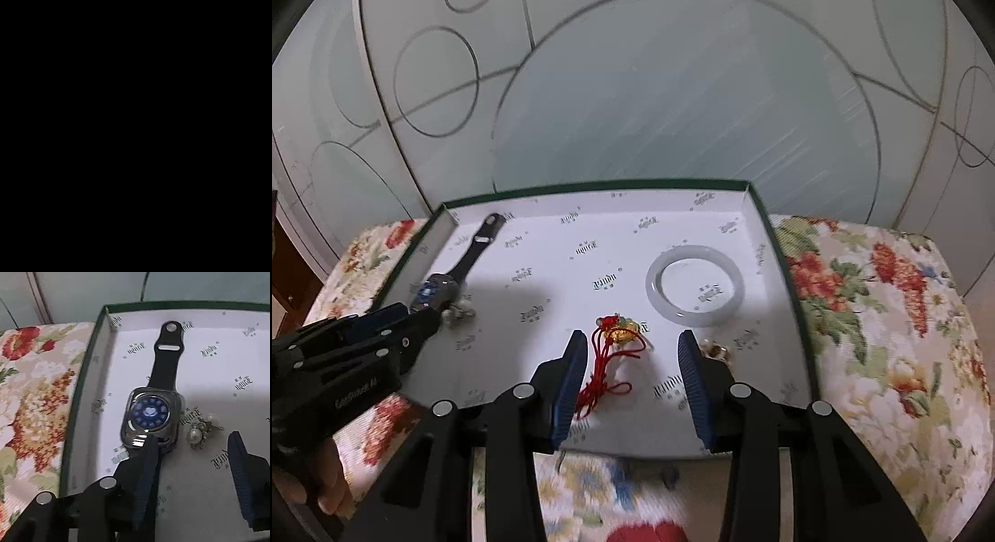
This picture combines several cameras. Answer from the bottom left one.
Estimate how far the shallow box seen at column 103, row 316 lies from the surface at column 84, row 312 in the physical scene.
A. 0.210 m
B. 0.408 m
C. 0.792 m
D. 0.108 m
D. 0.108 m
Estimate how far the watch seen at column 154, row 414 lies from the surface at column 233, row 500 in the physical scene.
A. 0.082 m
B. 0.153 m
A. 0.082 m
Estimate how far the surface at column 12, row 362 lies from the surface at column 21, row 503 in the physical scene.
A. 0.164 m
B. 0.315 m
A. 0.164 m
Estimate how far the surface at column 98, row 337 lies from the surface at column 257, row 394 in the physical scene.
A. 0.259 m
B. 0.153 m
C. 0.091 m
B. 0.153 m
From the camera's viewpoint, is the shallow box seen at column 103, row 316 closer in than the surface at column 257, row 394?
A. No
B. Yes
A. No
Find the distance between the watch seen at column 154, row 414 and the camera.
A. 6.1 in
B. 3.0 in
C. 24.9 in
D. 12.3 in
A. 6.1 in
